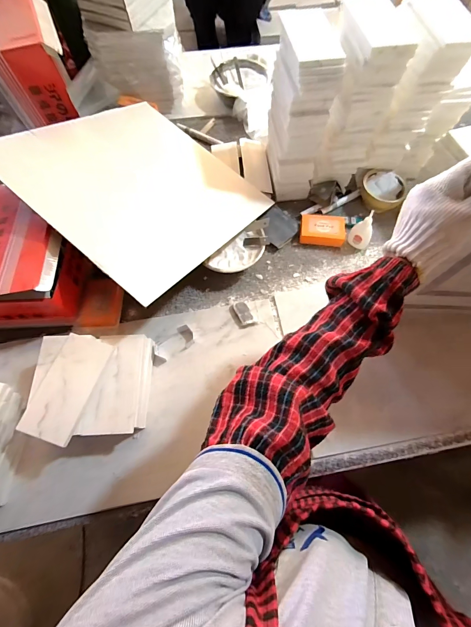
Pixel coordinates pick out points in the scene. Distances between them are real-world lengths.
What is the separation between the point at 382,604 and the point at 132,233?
0.543 m

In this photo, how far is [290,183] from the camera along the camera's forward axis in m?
0.647

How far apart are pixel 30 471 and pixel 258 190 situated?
2.233 feet

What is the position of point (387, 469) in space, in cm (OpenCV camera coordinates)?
(57.4, 58.8, 109.7)

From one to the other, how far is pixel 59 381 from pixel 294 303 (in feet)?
1.389

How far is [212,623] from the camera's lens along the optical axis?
0.480ft

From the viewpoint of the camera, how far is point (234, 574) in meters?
0.173

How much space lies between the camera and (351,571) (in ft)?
0.676

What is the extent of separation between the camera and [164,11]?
2.183 feet

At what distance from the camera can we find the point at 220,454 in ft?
0.750

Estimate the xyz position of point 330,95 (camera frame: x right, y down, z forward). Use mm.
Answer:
(157, -362, 481)

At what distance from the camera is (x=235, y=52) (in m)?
0.868

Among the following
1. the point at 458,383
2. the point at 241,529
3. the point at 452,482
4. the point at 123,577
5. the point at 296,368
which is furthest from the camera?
the point at 452,482

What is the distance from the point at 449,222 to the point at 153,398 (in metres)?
0.484

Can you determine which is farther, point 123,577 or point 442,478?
point 442,478

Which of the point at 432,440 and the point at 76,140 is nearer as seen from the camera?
the point at 432,440

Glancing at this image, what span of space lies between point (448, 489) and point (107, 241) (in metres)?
1.397

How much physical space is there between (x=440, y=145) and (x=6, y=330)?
90.5 cm

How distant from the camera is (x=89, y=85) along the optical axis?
28.39 inches

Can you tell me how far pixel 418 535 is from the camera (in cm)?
105.9

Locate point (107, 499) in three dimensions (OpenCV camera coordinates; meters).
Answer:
(-0.201, 0.292, 0.469)

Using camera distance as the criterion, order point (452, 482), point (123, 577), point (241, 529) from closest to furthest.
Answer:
1. point (123, 577)
2. point (241, 529)
3. point (452, 482)

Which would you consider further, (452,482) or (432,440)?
(452,482)
